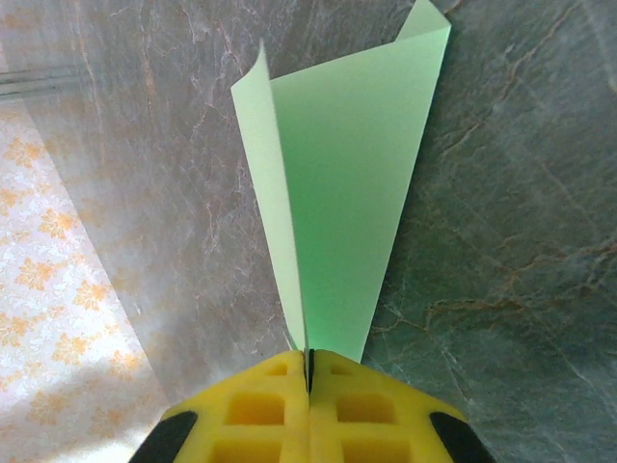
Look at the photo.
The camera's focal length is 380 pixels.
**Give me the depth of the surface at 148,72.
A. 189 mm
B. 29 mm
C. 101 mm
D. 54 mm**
A. 189 mm

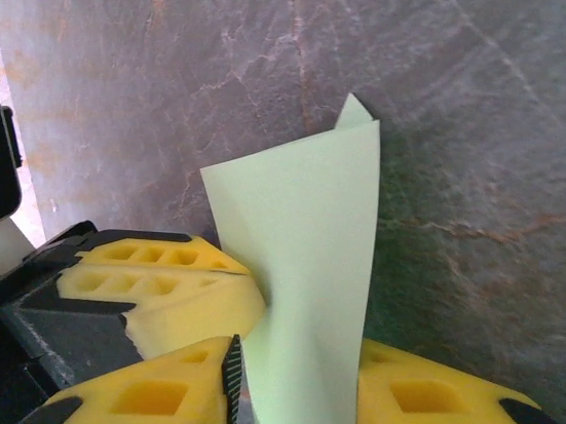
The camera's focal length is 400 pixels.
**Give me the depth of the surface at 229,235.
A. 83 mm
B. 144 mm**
B. 144 mm

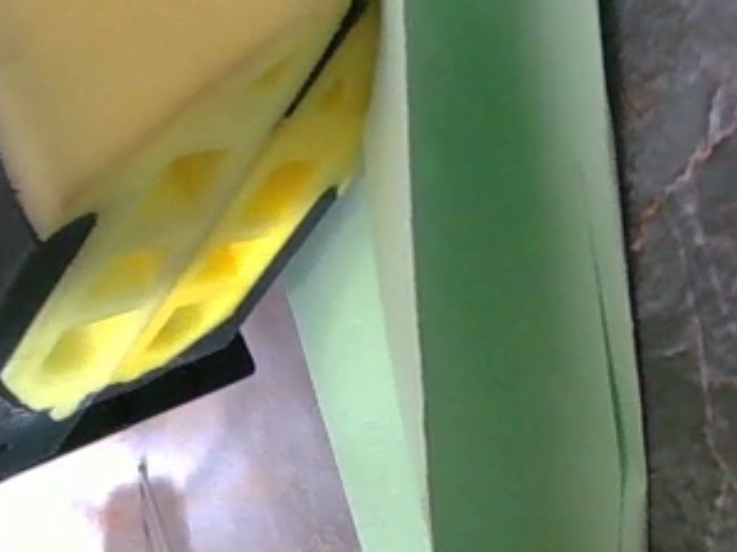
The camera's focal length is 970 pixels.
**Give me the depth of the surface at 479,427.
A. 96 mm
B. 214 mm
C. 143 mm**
A. 96 mm

